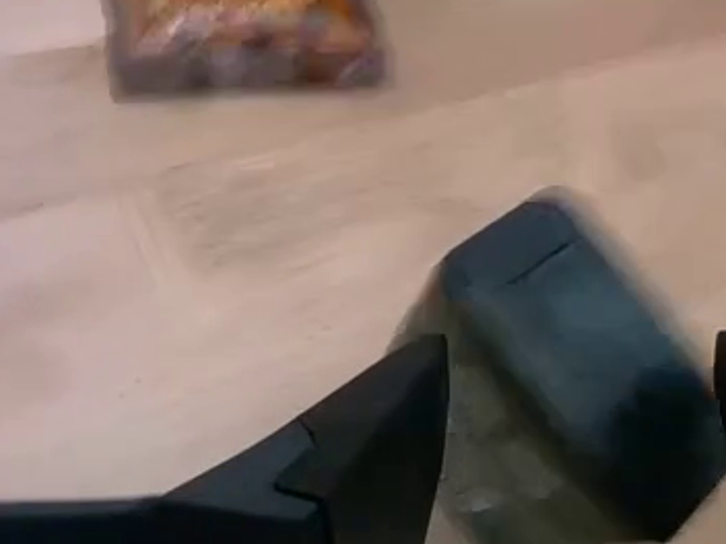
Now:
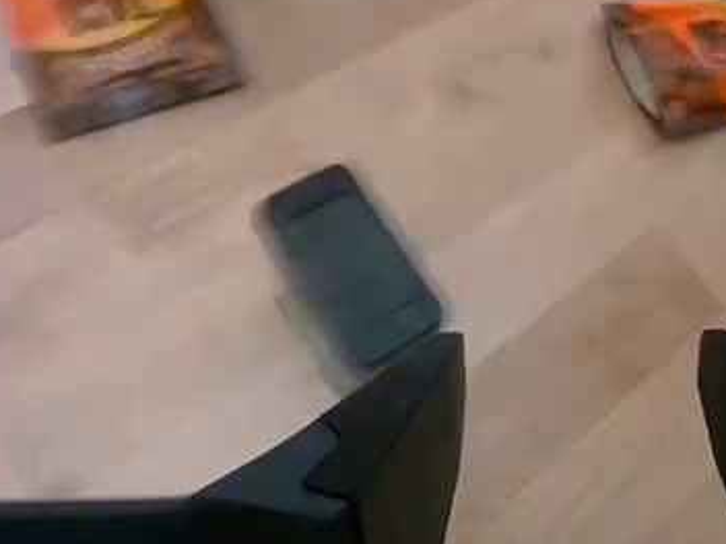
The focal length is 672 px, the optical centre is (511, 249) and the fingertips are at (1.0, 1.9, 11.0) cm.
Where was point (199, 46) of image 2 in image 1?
[335, 24]
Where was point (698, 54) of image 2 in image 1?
out of view
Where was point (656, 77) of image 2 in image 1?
out of view
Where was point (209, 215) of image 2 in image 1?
[308, 243]
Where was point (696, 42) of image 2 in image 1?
out of view
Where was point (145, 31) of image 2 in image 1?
out of view
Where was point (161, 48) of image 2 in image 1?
[288, 15]
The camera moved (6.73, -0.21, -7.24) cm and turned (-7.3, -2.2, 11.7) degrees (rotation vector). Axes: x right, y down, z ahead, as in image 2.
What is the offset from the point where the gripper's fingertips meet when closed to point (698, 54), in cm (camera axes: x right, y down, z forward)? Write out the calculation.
Same point in image 1: out of view, so can't triangulate
Depth: about 32.8 cm
Right of the camera = (x - centre x) * depth / focal length = (698 - 511) * 32.8 / 672 = 9.1 cm
Down from the camera = (y - centre y) * depth / focal length = (54 - 249) * 32.8 / 672 = -9.5 cm
Offset = (right, down, depth) - fingertips = (9.1, -9.5, 32.8) - (1.0, 1.9, 11.0) = (8.1, -11.4, 21.8) cm
If I closed now, would that point be between the fingertips? no
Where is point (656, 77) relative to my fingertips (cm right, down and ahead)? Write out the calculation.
Same point in image 1: out of view, so can't triangulate
Depth: about 31.8 cm
Right of the camera = (x - centre x) * depth / focal length = (656 - 511) * 31.8 / 672 = 6.9 cm
Down from the camera = (y - centre y) * depth / focal length = (77 - 249) * 31.8 / 672 = -8.1 cm
Offset = (right, down, depth) - fingertips = (6.9, -8.1, 31.8) - (1.0, 1.9, 11.0) = (5.9, -10.0, 20.8) cm
If I closed now, would that point be between the fingertips? no
